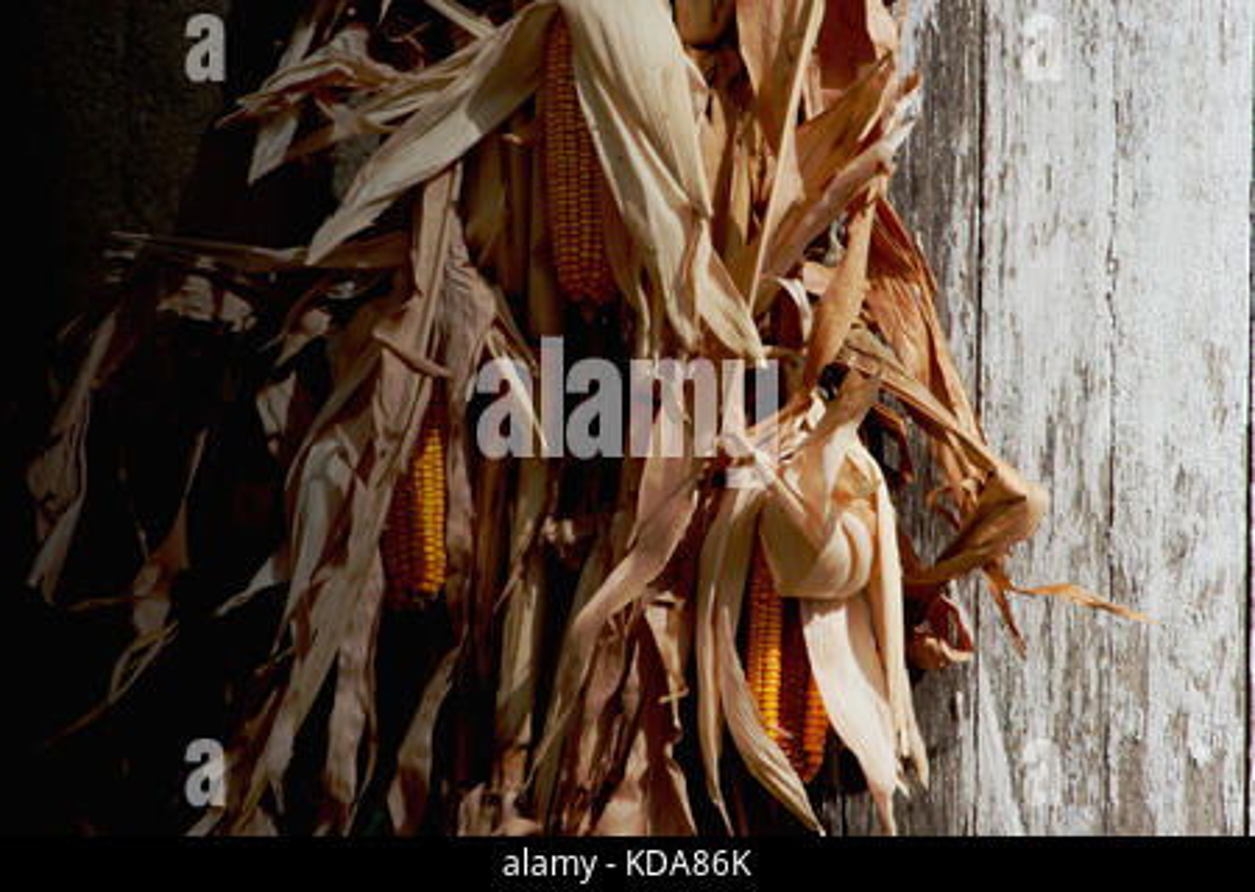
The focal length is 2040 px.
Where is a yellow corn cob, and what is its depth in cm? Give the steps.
Pixel: (573, 179)
Opposite edges: (556, 18), (587, 299)
Size in pixels = sqrt((587 - 556)**2 + (299 - 18)**2) = 283 px
Actual size ~ 17.5 cm
Distance = focal length * actual size / size in pixels = 2040 * 17.5 / 283 = 126.1 cm
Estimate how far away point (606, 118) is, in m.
1.231
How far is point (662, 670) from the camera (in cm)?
128.4
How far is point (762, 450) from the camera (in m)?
1.264
